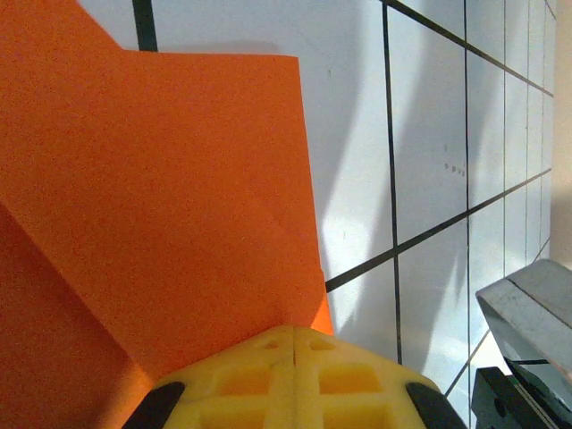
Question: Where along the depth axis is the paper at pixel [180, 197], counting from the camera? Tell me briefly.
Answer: 7.3 cm from the camera.

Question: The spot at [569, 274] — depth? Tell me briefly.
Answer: The camera is 9.5 cm from the spot at [569, 274].

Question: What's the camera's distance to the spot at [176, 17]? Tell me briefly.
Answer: About 7.3 cm from the camera.

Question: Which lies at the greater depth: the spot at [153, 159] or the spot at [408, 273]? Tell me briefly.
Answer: My answer is the spot at [408, 273].

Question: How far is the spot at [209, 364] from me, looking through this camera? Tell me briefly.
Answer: The depth is 7.1 cm.

